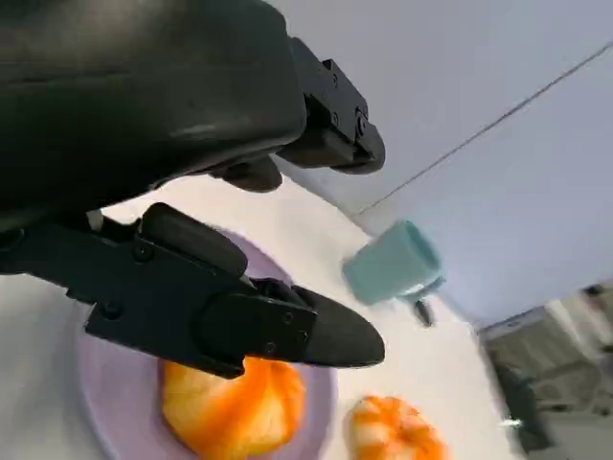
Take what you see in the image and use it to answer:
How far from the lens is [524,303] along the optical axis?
63.8 cm

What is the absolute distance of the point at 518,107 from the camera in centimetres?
43.4

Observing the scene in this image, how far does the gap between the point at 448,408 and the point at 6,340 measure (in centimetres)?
43.1

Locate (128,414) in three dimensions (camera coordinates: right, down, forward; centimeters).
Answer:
(-9.4, 9.5, 19.2)

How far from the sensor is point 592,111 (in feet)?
1.402

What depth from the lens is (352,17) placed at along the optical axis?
385mm

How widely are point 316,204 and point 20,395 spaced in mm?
366

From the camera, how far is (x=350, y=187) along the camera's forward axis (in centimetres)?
51.9

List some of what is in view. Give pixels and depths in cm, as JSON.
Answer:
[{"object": "plated roll", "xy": [235, 407], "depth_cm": 20.4}]

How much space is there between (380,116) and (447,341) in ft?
1.080

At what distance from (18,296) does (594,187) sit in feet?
1.996

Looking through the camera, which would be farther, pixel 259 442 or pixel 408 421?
pixel 408 421

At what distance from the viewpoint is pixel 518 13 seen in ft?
1.222

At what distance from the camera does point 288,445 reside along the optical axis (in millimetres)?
257

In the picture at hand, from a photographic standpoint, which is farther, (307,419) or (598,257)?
(598,257)

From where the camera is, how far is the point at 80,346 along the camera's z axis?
18.7cm

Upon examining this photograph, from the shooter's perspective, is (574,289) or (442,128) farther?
(574,289)

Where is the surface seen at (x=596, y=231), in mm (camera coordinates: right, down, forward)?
(407, 0, 533)
